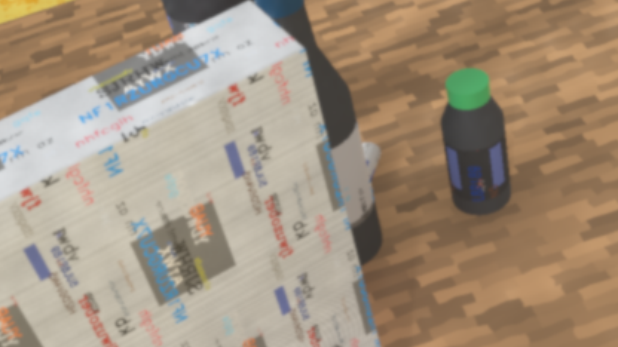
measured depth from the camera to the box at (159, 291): 19.2 in
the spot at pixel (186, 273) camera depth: 19.3 in
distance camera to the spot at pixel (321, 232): 20.4 in
